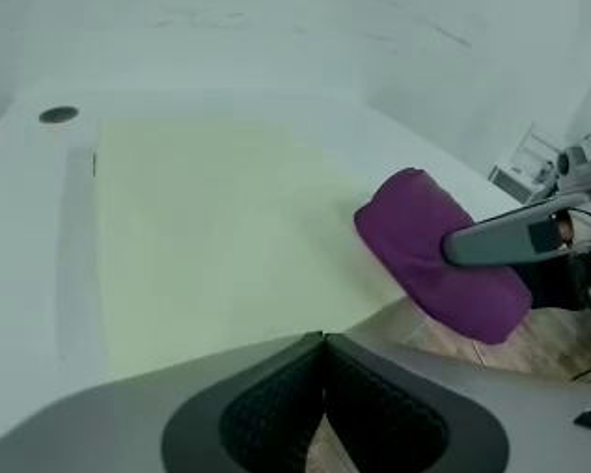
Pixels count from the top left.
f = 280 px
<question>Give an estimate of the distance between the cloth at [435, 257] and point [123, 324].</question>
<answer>about 20.2 cm</answer>
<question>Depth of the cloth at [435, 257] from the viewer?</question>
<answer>about 18.9 cm</answer>
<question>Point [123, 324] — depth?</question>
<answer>about 14.2 cm</answer>
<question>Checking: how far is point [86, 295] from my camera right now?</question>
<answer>about 20.3 cm</answer>
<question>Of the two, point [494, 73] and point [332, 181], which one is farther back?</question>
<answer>point [494, 73]</answer>
